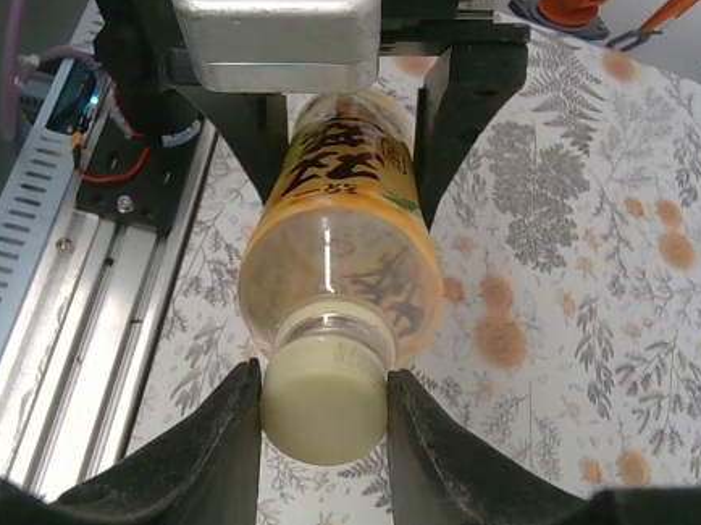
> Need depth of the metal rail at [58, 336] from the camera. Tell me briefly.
41.7 centimeters from the camera.
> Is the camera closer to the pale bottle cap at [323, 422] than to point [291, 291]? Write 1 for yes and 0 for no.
1
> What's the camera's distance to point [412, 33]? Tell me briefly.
I'd say 18.5 centimeters.
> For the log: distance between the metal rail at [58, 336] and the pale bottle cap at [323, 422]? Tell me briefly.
That's roughly 33.7 centimeters.
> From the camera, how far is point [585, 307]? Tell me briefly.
About 54.4 centimeters.
